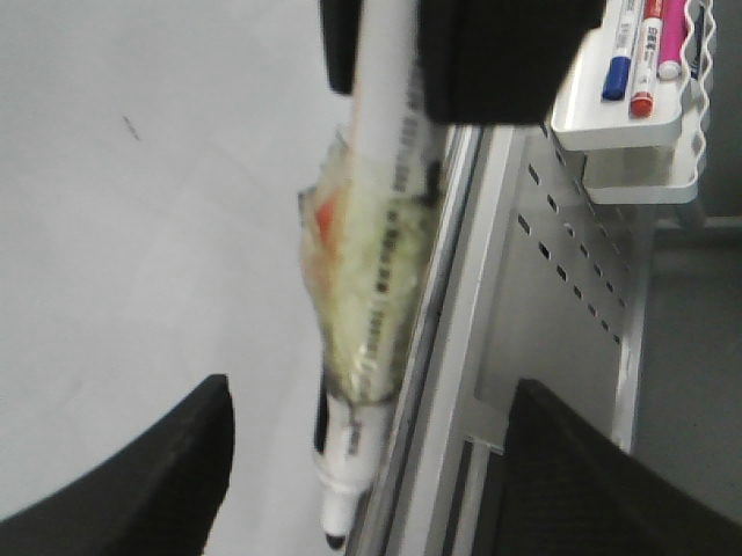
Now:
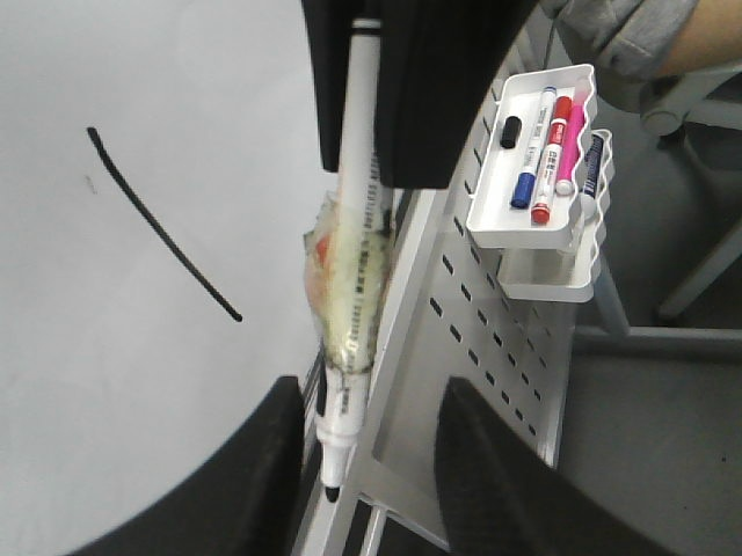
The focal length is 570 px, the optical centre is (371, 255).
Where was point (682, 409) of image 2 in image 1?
out of view
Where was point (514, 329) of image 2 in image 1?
[599, 236]
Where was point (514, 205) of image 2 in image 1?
[607, 97]
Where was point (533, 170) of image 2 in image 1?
[628, 53]
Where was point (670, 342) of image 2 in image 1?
out of view
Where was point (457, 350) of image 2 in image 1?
[546, 268]
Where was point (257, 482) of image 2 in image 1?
on the gripper
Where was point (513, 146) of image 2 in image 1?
[600, 24]
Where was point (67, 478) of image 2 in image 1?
hidden
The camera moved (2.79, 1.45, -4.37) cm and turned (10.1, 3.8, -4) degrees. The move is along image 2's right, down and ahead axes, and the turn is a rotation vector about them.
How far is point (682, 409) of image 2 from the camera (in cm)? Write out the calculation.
Match in image 1: out of view, so can't triangulate
Depth by eye ≈ 98.4 cm
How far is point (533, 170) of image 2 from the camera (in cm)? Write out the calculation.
Match in image 1: (628, 53)
Lens distortion: small
Corrected for the turn = (628, 53) rotated by (-10.1, -3.8, 4) degrees = (583, 180)
Disparity in x = 583 − 533 = 50 px
Pixels from centre = 583 − 371 = 212 px
Depth = (focal length × move right − pixels from centre × move ahead) / disparity = (570 × 2.79 − 212 × (-4.37)) / 50 = (1590.3 − (-926.44)) / 50 = 2516.74 / 50 = 50.3 cm
